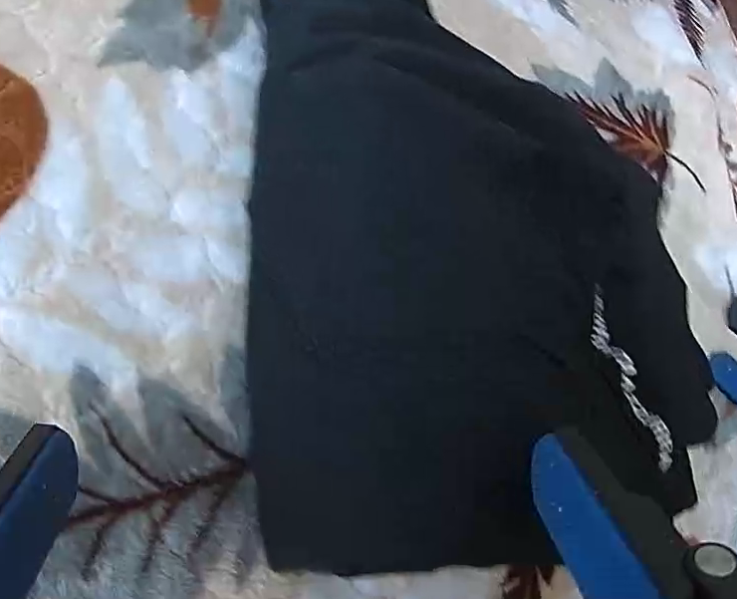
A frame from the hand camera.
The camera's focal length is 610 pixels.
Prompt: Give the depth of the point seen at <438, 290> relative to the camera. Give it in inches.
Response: Around 6.2 inches

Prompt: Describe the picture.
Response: A folded black garment with white lettering lies on a fluffy cream blanket with a leaf pattern, with blue-and-black gripper fingers at the lower edges.

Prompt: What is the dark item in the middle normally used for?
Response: Wearing as clothing

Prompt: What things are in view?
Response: Black folded garment, leaf-patterned blanket, blue-and-black gripper fingers

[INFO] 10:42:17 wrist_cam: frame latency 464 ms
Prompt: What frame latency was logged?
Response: The logged frame latency was 464 ms.

